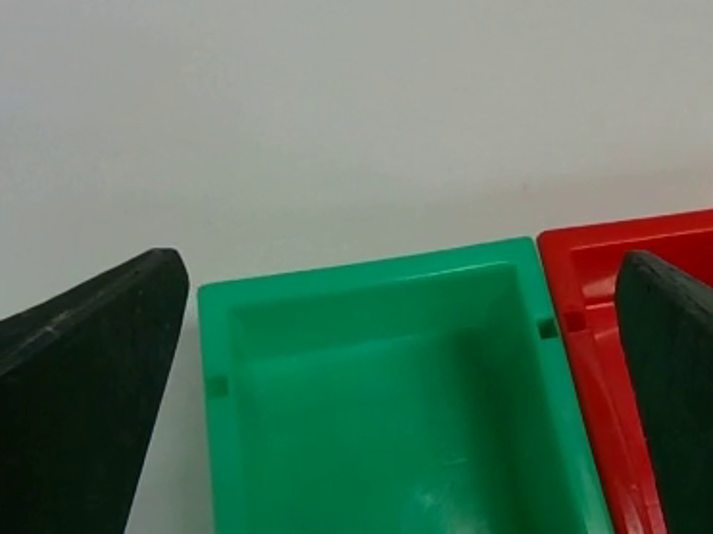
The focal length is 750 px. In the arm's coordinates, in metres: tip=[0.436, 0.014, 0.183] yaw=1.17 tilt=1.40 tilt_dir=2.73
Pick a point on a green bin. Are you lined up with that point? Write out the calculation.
Green bin: pixel (364, 481)
Spot straight below the gripper: (370, 439)
Gap right in the picture ≈ -0.002 m
Gap up in the picture ≈ -0.016 m
Picture right, in the arm's axes = (cos(yaw), sin(yaw)) = (cos(1.17), sin(1.17)) = (0.390, 0.921)
Picture up, in the arm's axes = (-sin(yaw), cos(yaw)) = (-0.921, 0.390)
Move = gap right × picture right + gap up × picture up = -0.002 × (0.390, 0.921) + (-0.016) × (-0.921, 0.390) = (0.014, -0.008) m
Target = tip + move = (0.436, 0.014) + (0.014, -0.008) = (0.450, 0.006) m
Distance to move = √(0.014² + (-0.008)²) = 0.016 m
Lined up (within 0.02 m)? 0.016 < 0.02, so yes
